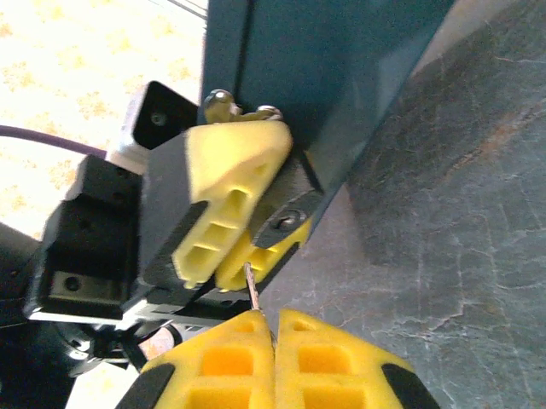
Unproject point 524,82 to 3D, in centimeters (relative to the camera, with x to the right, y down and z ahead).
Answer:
(10.5, -5.1, 14.0)

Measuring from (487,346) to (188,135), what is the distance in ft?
0.433

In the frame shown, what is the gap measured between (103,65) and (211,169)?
26.72 inches

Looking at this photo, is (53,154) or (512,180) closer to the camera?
(512,180)

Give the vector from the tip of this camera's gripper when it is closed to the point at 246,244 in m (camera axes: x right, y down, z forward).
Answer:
(-0.012, -0.019, 0.031)

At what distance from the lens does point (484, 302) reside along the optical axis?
12.5 centimetres

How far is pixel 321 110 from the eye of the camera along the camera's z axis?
120mm

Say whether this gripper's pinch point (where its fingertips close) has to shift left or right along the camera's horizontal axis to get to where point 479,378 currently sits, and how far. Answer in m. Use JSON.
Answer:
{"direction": "right", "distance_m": 0.072}

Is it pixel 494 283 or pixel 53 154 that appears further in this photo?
pixel 53 154

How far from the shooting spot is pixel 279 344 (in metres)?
0.071

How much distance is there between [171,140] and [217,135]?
0.023 meters

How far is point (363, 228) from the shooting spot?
20.8 centimetres

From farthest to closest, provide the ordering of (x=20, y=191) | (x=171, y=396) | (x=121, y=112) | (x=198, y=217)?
(x=121, y=112), (x=20, y=191), (x=198, y=217), (x=171, y=396)

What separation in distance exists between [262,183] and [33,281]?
8.8 centimetres

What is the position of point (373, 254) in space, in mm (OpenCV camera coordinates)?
(56, 30, 191)

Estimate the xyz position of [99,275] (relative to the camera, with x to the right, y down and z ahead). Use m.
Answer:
(-0.070, 0.029, 0.131)

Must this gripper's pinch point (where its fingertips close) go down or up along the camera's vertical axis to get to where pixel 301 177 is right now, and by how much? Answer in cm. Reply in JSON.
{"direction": "up", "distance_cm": 4.3}

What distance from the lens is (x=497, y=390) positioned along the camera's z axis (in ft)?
0.366

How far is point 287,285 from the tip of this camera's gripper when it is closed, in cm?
18.6

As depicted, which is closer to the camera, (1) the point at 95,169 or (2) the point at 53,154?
(1) the point at 95,169

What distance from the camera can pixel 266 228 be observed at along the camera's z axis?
0.114m

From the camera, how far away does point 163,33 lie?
2.280 feet

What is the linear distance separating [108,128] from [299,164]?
64.7cm

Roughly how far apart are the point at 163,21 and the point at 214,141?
0.715 meters

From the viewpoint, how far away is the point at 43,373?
0.601 ft

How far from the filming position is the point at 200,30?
2.342 ft

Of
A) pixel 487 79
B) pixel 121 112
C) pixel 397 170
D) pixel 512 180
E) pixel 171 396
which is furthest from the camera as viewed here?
pixel 121 112
